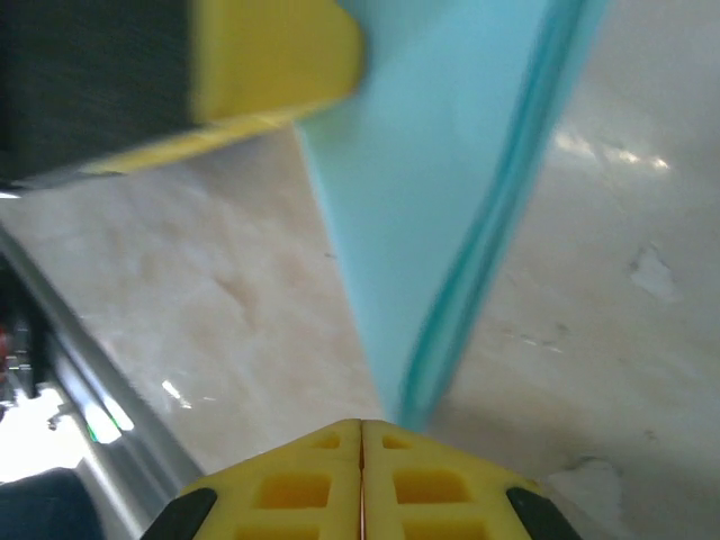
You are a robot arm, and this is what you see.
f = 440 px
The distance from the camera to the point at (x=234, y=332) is fifteen centimetres.
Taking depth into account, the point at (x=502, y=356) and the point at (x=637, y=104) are five centimetres apart.
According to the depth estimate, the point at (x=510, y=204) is nine centimetres from the camera.
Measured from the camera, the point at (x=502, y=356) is nine centimetres away.
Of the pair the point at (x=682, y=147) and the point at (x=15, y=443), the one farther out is the point at (x=15, y=443).
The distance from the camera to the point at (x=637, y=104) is seven centimetres.
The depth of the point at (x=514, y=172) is eight centimetres.
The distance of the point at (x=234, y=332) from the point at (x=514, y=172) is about eleven centimetres.
